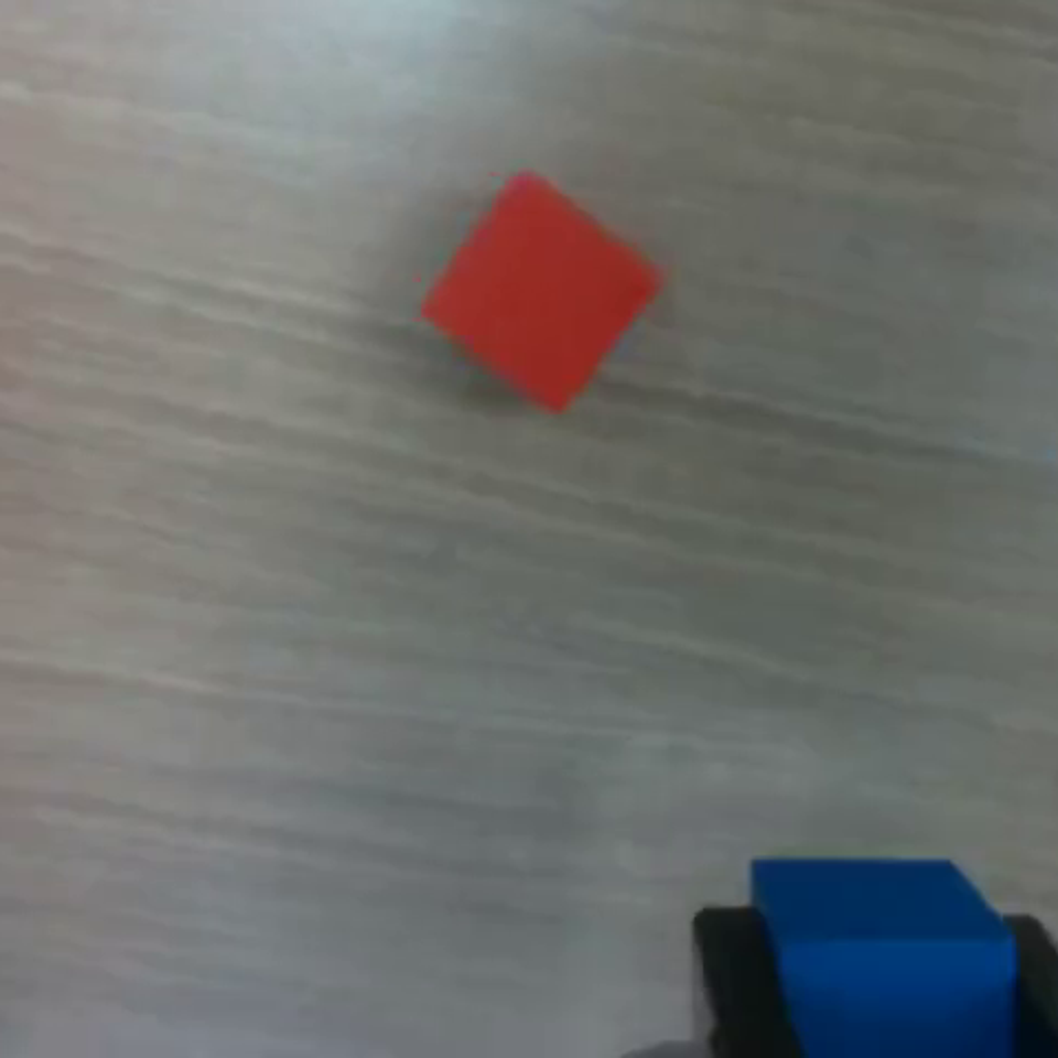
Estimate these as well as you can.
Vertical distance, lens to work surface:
8.7 inches
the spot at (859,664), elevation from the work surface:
0.0 inches
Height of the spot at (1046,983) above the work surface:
3.7 inches
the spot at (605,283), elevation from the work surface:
1.0 inches
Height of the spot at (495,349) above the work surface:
1.0 inches
